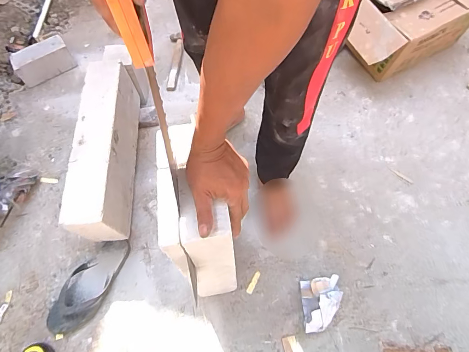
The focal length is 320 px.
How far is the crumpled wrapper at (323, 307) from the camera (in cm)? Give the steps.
Endpoints: (320, 277), (320, 332)
Real size ≈ 13.6 cm
Apparent size = 332 − 277 = 55 px
Distance from the camera = focal length × real size ÷ apparent size = 320 × 13.6 ÷ 55 = 79.1 cm
